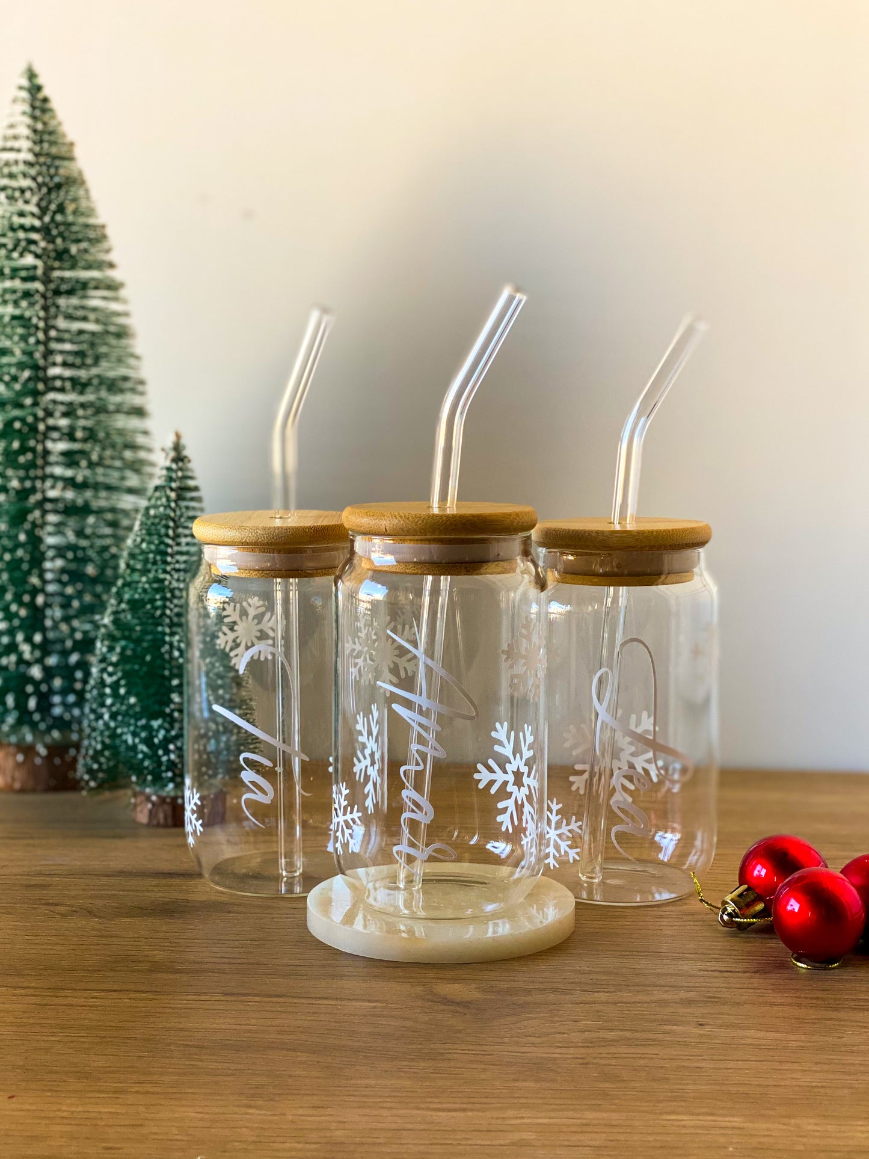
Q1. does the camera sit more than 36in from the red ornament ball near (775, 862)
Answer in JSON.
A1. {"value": false}

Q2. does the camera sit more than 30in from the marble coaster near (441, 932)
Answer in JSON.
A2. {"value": false}

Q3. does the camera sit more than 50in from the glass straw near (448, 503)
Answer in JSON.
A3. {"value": false}

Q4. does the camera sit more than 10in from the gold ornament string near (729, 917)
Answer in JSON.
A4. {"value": true}

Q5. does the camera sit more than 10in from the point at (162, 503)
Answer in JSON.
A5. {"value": true}

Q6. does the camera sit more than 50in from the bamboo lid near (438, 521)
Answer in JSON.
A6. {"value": false}

